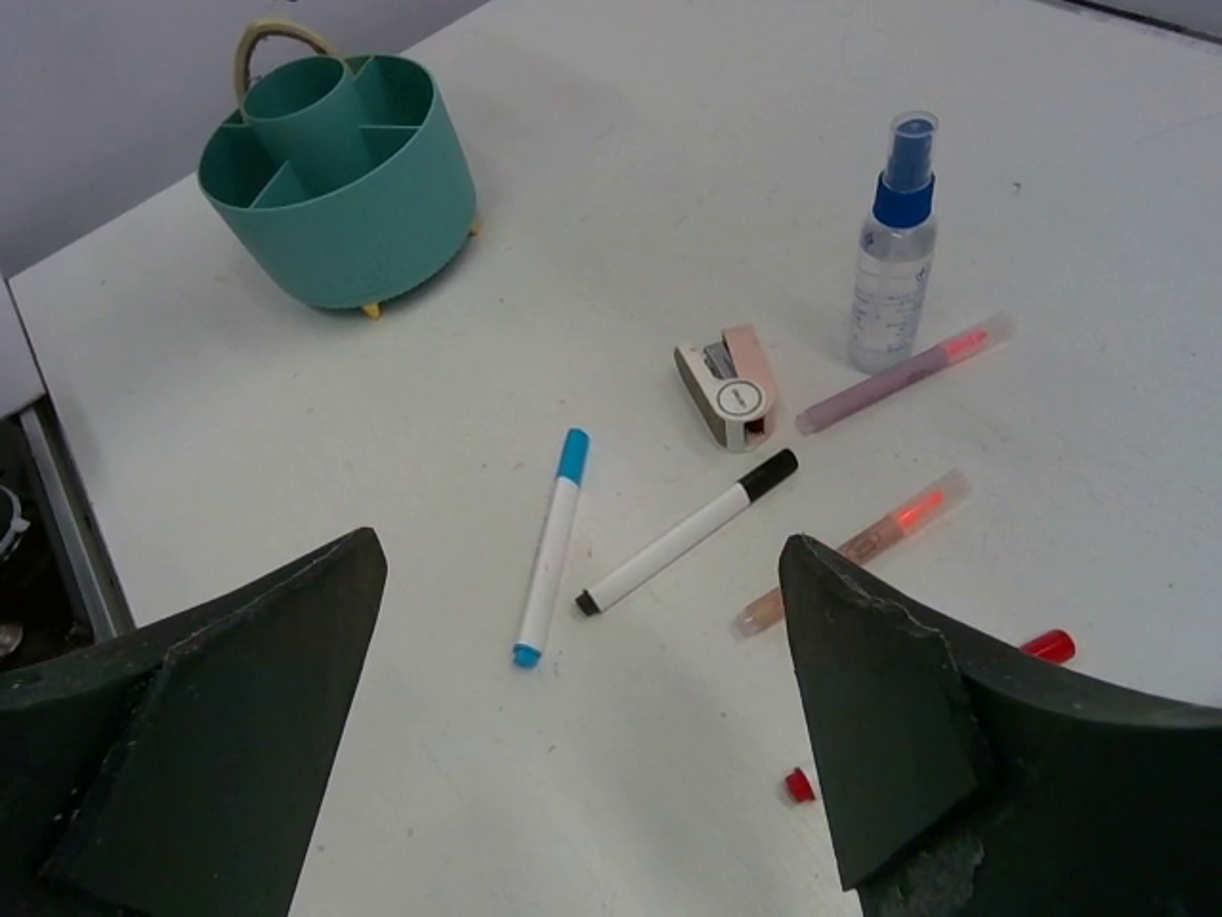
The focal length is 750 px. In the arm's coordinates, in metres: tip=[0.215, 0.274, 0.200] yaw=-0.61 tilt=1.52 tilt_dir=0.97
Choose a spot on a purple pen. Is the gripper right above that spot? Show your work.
Purple pen: pixel (902, 375)
Spot straight below the gripper: (683, 778)
Offset right in the image ≈ 0.119 m
Offset up in the image ≈ 0.179 m
Image right, in the arm's axes = (cos(yaw), sin(yaw)) = (cos(-0.61), sin(-0.61)) = (0.820, -0.573)
Image up, in the arm's axes = (-sin(yaw), cos(yaw)) = (0.573, 0.820)
Move = offset right × image right + offset up × image up = 0.119 × (0.820, -0.573) + 0.179 × (0.573, 0.820) = (0.200, 0.079) m
Target = tip + move = (0.215, 0.274) + (0.200, 0.079) = (0.415, 0.353) m
Length of the move = √(0.200² + 0.079²) = 0.215 m
Lined up (within 0.02 m)? 0.215 ≥ 0.02, so no
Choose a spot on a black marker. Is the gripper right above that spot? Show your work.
Black marker: pixel (688, 532)
Spot straight below the gripper: (683, 778)
Offset right in the image ≈ 0.009 m
Offset up in the image ≈ 0.105 m
Image right, in the arm's axes = (cos(yaw), sin(yaw)) = (cos(-0.61), sin(-0.61)) = (0.820, -0.573)
Image up, in the arm's axes = (-sin(yaw), cos(yaw)) = (0.573, 0.820)
Move = offset right × image right + offset up × image up = 0.009 × (0.820, -0.573) + 0.105 × (0.573, 0.820) = (0.068, 0.081) m
Target = tip + move = (0.215, 0.274) + (0.068, 0.081) = (0.283, 0.355) m
Length of the move = √(0.068² + 0.081²) = 0.106 m
Lined up (within 0.02 m)? 0.106 ≥ 0.02, so no
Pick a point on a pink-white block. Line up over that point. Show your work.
Pink-white block: pixel (728, 388)
Spot straight below the gripper: (683, 778)
Offset right in the image ≈ 0.034 m
Offset up in the image ≈ 0.168 m
Image right, in the arm's axes = (cos(yaw), sin(yaw)) = (cos(-0.61), sin(-0.61)) = (0.820, -0.573)
Image up, in the arm's axes = (-sin(yaw), cos(yaw)) = (0.573, 0.820)
Move = offset right × image right + offset up × image up = 0.034 × (0.820, -0.573) + 0.168 × (0.573, 0.820) = (0.124, 0.118) m
Target = tip + move = (0.215, 0.274) + (0.124, 0.118) = (0.339, 0.392) m
Length of the move = √(0.124² + 0.118²) = 0.171 m
Lined up already (within 0.02 m)? 0.171 ≥ 0.02, so no
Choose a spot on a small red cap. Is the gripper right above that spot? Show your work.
Small red cap: pixel (800, 784)
Spot straight below the gripper: (683, 778)
Offset right in the image ≈ 0.044 m
Offset up in the image ≈ -0.006 m
Image right, in the arm's axes = (cos(yaw), sin(yaw)) = (cos(-0.61), sin(-0.61)) = (0.820, -0.573)
Image up, in the arm's axes = (-sin(yaw), cos(yaw)) = (0.573, 0.820)
Move = offset right × image right + offset up × image up = 0.044 × (0.820, -0.573) + (-0.006) × (0.573, 0.820) = (0.033, -0.030) m
Target = tip + move = (0.215, 0.274) + (0.033, -0.030) = (0.248, 0.244) m
Length of the move = √(0.033² + (-0.030)²) = 0.045 m
Lined up (within 0.02 m)? 0.045 ≥ 0.02, so no
